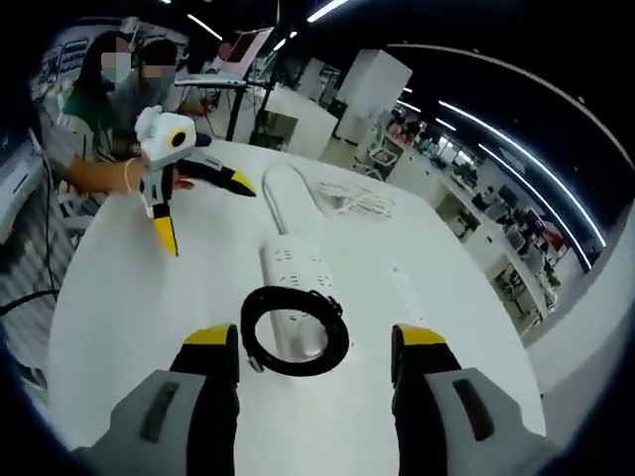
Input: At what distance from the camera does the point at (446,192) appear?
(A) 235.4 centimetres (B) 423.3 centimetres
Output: (A) 235.4 centimetres
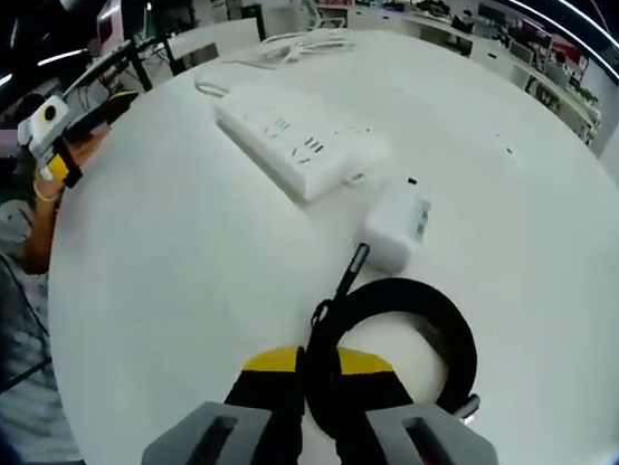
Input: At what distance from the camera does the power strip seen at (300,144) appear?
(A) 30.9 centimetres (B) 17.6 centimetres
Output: (B) 17.6 centimetres
